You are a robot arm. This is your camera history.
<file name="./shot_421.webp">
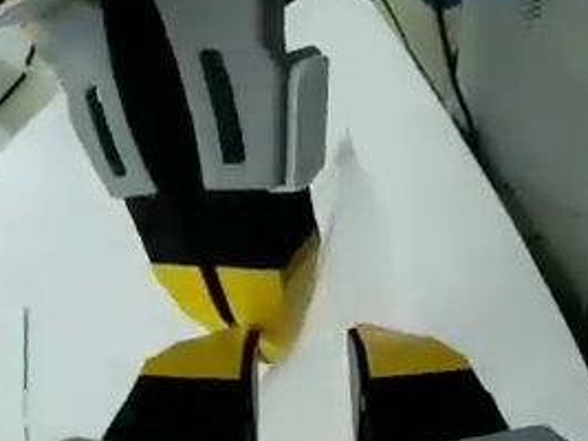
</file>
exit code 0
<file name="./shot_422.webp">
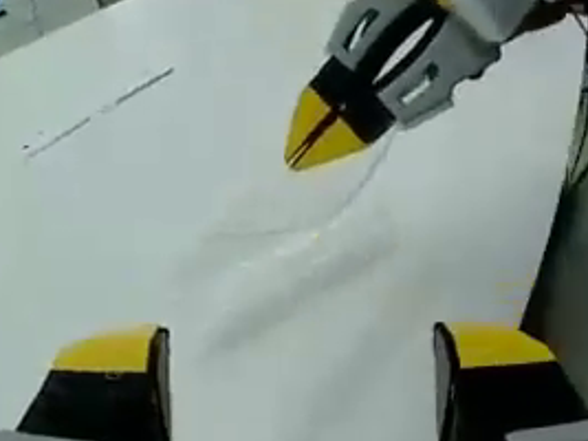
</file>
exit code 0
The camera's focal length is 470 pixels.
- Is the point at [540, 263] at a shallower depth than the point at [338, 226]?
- yes
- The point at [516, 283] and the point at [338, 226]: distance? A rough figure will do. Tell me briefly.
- The distance is about 6 inches.
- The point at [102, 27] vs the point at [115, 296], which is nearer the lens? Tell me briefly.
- The point at [115, 296] sits closer.
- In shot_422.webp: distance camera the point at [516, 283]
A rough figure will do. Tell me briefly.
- The point at [516, 283] sits about 12 inches away.
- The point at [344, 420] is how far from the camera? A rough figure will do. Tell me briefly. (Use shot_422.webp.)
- Depth: 10 inches.
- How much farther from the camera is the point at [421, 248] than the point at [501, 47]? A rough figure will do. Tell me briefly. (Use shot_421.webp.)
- Looks like 3 inches.
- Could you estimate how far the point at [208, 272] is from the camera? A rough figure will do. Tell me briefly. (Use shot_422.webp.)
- About 15 inches from the camera.
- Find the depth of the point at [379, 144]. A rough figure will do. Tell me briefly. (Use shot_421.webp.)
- Somewhere near 15 inches.
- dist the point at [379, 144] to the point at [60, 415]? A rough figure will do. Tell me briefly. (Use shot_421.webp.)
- I get 18 inches.
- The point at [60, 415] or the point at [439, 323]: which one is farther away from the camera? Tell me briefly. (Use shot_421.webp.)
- The point at [60, 415] is the farther one.
